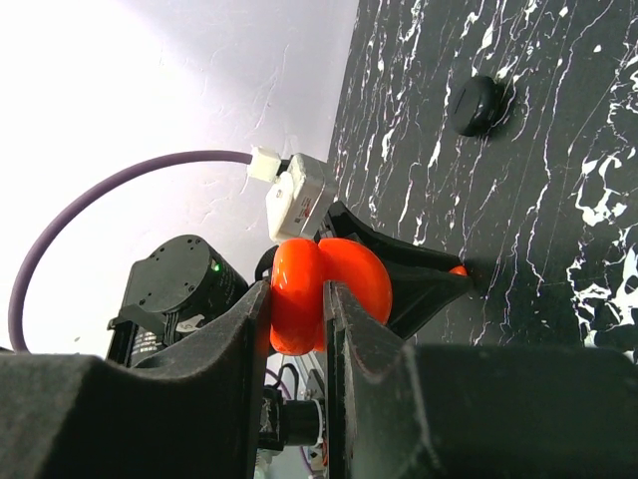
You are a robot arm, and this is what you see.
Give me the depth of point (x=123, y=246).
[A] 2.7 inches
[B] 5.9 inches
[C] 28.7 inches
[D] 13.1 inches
C
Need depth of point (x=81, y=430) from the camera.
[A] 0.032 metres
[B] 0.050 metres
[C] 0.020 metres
A
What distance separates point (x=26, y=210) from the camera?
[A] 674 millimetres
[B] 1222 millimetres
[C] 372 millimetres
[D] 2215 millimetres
A
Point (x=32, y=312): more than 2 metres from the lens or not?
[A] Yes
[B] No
B
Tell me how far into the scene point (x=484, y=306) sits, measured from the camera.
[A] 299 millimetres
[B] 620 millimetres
A
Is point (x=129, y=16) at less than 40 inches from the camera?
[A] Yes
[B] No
A
